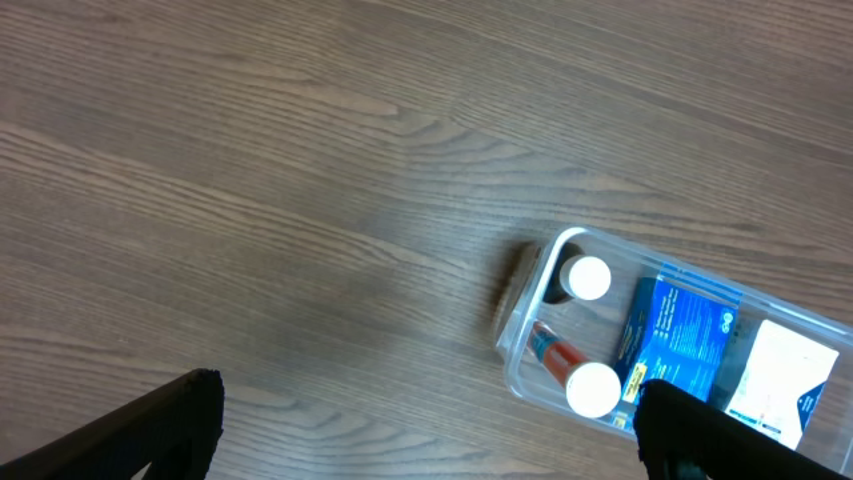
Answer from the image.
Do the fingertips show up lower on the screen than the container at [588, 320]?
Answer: yes
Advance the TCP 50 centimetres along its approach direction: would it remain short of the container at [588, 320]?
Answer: no
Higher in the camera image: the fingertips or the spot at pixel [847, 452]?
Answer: the fingertips
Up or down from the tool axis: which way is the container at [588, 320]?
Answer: down
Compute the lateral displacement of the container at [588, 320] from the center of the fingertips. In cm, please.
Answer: right: 15.2 centimetres
